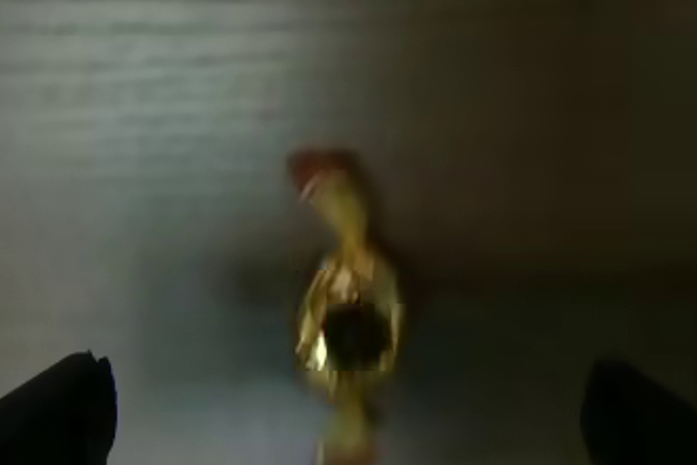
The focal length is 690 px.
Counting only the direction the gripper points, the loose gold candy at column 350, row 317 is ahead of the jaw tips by 2.0cm.
